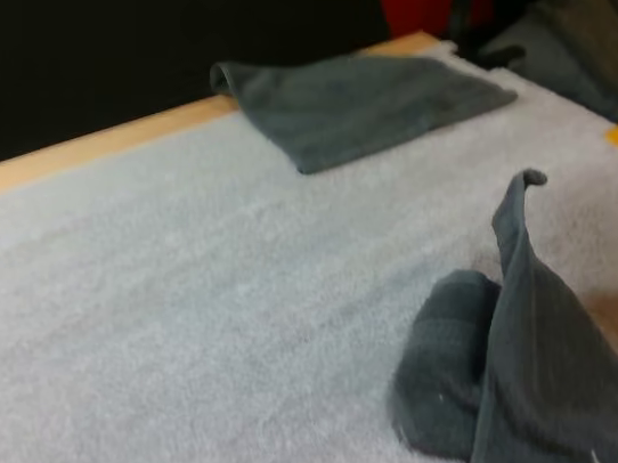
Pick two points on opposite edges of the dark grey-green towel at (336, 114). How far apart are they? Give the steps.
Real size ≈ 24.8 cm
Edges: (249, 118), (497, 108)
Size in the image = √((497 − 249)² + (118 − 108)²) = 248 px
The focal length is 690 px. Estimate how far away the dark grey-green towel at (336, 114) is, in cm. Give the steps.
Distance = focal length × real size / size in the image = 690 × 24.8 / 248 = 69.0 cm
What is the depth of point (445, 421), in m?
0.423
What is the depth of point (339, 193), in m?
0.601
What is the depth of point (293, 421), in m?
0.430
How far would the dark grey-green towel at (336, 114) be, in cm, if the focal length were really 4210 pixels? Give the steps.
Distance = focal length × real size / size in the image = 4210 × 24.8 / 248 = 421.0 cm
